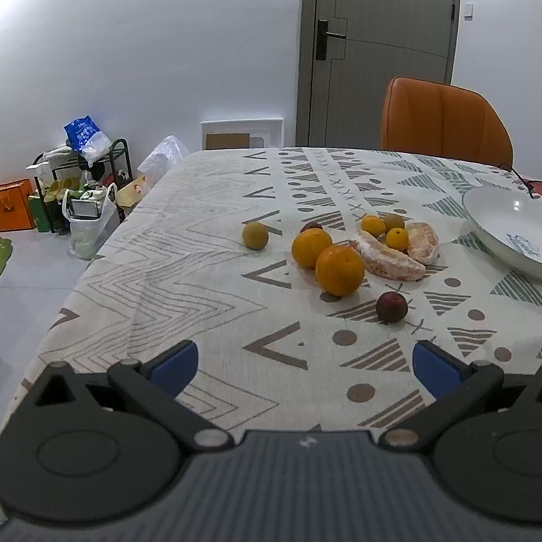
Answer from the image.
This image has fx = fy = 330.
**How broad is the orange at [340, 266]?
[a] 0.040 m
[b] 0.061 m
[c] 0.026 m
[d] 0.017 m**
a

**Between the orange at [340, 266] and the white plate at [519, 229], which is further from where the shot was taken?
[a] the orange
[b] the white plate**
b

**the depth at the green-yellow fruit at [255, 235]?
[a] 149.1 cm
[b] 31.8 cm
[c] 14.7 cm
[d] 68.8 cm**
b

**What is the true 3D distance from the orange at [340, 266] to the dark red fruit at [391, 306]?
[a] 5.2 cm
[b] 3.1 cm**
a

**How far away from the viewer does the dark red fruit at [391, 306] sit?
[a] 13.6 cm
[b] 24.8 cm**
b

